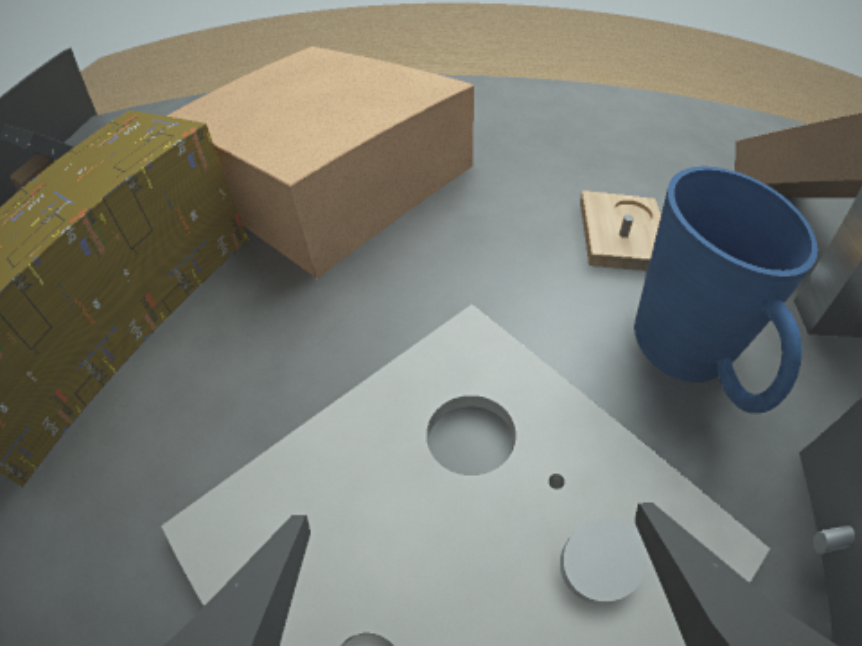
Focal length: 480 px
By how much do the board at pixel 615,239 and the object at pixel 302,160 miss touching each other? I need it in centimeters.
9.7 cm
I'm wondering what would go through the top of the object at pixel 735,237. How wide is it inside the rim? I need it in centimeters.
7.8 cm
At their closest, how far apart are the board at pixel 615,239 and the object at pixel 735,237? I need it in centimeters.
2.1 cm
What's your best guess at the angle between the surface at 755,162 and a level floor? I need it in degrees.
90°
